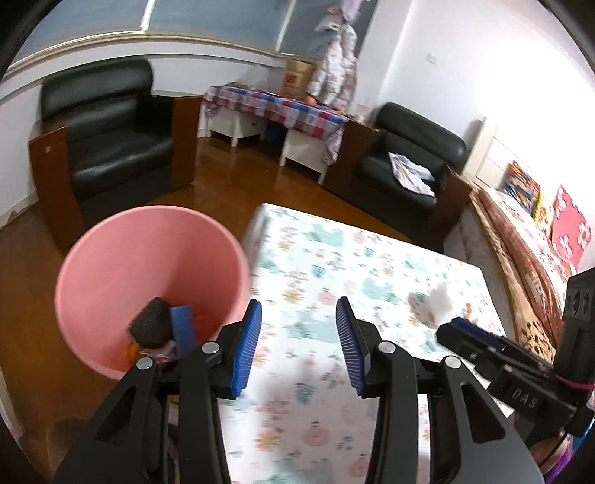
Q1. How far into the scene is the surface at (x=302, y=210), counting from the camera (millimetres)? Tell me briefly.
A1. The distance from the camera to the surface at (x=302, y=210) is 1351 mm.

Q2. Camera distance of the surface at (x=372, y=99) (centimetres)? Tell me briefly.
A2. Looking through the camera, the surface at (x=372, y=99) is about 161 cm away.

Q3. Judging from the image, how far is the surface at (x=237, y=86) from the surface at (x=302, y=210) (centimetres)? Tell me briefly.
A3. From the surface at (x=237, y=86) to the surface at (x=302, y=210) it is 137 cm.

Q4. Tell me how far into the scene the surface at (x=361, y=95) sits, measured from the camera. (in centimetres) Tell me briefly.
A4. Looking through the camera, the surface at (x=361, y=95) is about 163 cm away.

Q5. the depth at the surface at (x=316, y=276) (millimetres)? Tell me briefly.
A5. From the viewpoint of this photo, the surface at (x=316, y=276) is 304 mm away.

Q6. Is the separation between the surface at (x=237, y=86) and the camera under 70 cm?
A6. no

